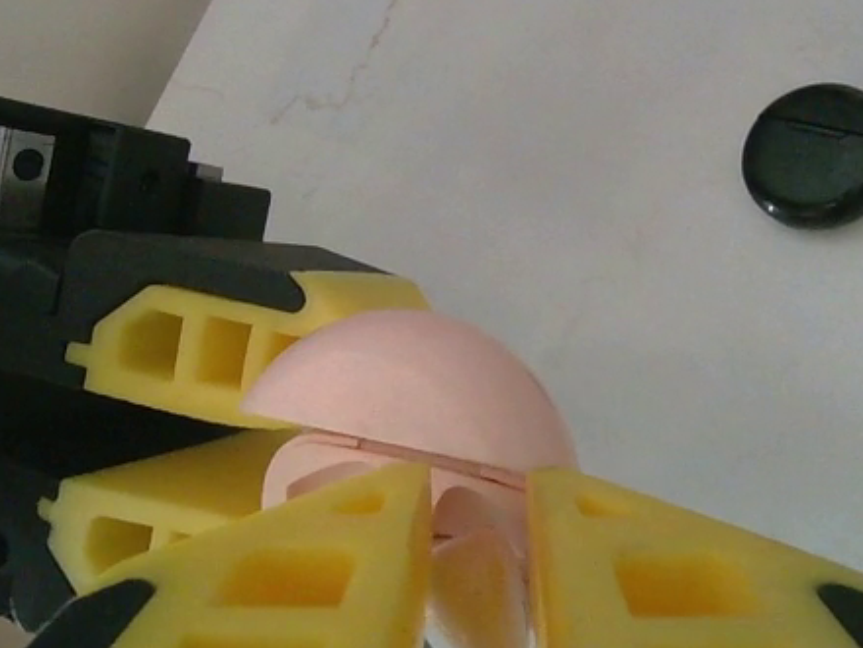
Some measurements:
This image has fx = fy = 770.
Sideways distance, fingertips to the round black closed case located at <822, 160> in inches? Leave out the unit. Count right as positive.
+4.4

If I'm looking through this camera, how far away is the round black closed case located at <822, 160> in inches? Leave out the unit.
9.8

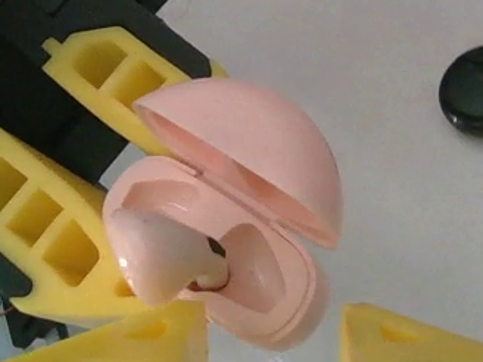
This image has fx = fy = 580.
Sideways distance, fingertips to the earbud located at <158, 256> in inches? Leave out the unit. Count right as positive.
-0.7

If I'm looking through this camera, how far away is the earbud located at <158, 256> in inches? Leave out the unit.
3.6

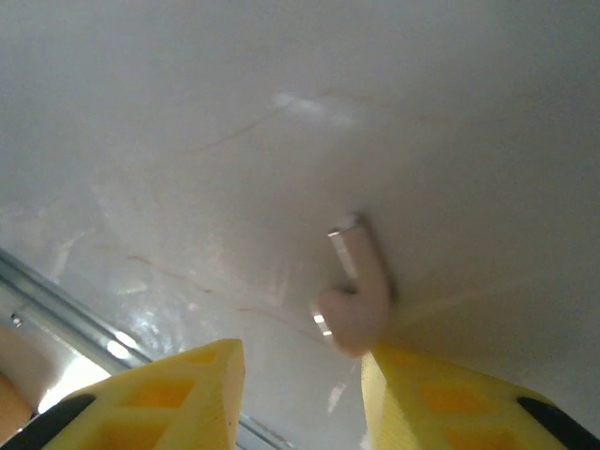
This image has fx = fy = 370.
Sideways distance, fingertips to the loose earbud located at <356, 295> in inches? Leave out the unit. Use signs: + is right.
+0.5

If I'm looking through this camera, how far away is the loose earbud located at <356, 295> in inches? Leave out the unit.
3.2

